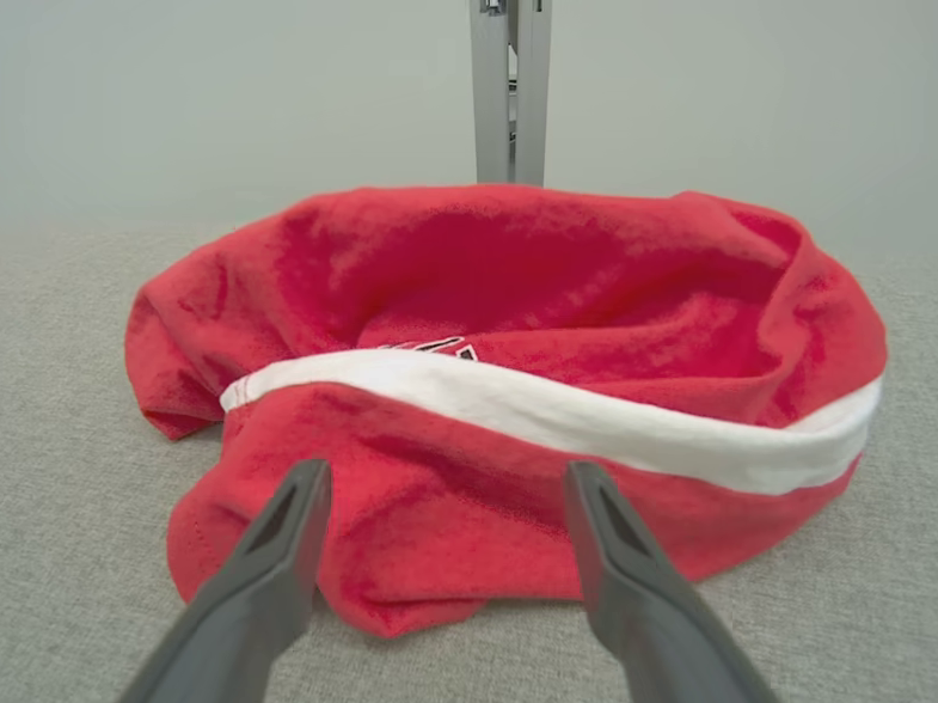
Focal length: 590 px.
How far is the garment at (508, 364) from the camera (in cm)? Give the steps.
Actual size ≈ 11.2 cm
Edges: (475, 187), (552, 598)
Apparent size = √((552 − 475)² + (598 − 187)²) = 418 px
Distance = focal length × actual size / apparent size = 590 × 11.2 / 418 = 15.8 cm
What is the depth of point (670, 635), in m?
0.072
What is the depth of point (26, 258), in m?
0.429
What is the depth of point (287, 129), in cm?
69.1
